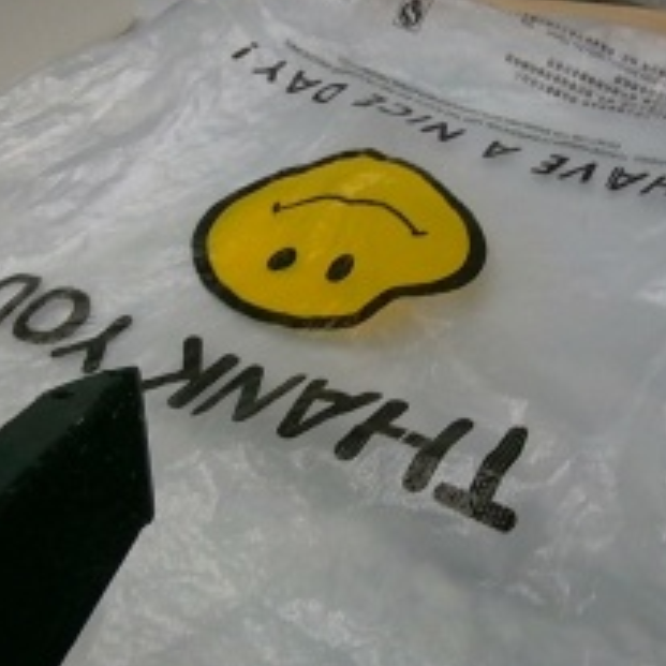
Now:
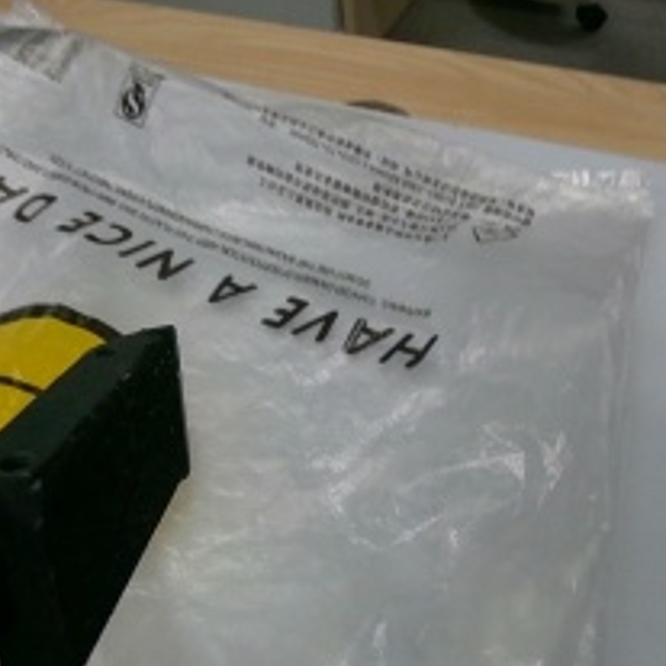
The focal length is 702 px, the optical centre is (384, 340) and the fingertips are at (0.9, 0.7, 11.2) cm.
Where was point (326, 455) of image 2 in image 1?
[604, 250]
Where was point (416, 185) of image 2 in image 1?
[652, 77]
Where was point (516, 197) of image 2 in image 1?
out of view
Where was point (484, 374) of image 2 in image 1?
out of view
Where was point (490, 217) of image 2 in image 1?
out of view
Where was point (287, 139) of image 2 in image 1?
[543, 39]
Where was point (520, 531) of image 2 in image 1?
out of view
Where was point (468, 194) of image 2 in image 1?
out of view
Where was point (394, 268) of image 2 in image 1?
[640, 135]
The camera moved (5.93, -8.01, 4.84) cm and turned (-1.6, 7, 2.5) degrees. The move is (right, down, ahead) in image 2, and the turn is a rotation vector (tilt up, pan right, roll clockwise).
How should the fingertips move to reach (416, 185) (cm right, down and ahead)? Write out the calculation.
Same point in image 1: (652, 77)
Lens distortion: small
Without the rotation = (652, 77) rotated by (1.6, -7, -2.5) degrees = (548, 55)
Parallax in x = 548 - 416 = 132 px
Pixels from centre = 548 - 384 = 164 px
Depth = (focal length * move right - pixels from centre * move ahead) / parallax = (702 * 5.93 - 164 * 4.84) / 132 = (4162.86 - 793.76) / 132 = 3369.1 / 132 = 25.5 cm
Right of the camera = (x - centre x) * depth / focal length = (416 - 384) * 25.5 / 702 = 1.2 cm
Down from the camera = (y - centre y) * depth / focal length = (185 - 340) * 25.5 / 702 = -5.6 cm
Offset = (right, down, depth) - fingertips = (1.2, -5.6, 25.5) - (0.9, 0.7, 11.2) = (0.3, -6.3, 14.3) cm
Between the fingers? no
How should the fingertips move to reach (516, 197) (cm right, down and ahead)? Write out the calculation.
Same point in image 1: out of view, so can't triangulate
Depth ≈ 25.9 cm
Right of the camera = (x - centre x) * depth / focal length = (516 - 384) * 25.9 / 702 = 4.9 cm
Down from the camera = (y - centre y) * depth / focal length = (197 - 340) * 25.9 / 702 = -5.3 cm
Offset = (right, down, depth) - fingertips = (4.9, -5.3, 25.9) - (0.9, 0.7, 11.2) = (4.0, -6.0, 14.7) cm
Between the fingers? no
